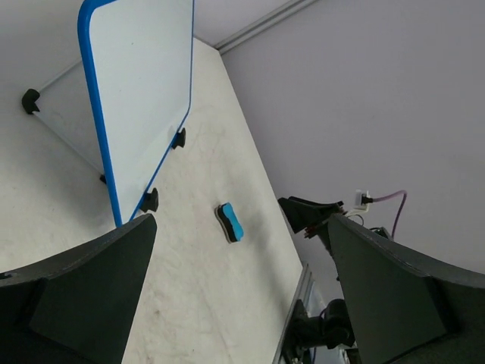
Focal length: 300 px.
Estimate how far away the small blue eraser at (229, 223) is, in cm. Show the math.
Actual span ≈ 7.3 cm
Edges: (221, 204), (237, 240)
Span in the image = √((237 - 221)² + (240 - 204)²) = 39 px
Distance = focal length · actual span / span in the image = 300 · 7.3 / 39 = 56.2 cm
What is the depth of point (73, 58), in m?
0.36
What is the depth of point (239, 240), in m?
0.55
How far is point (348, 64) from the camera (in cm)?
81.3
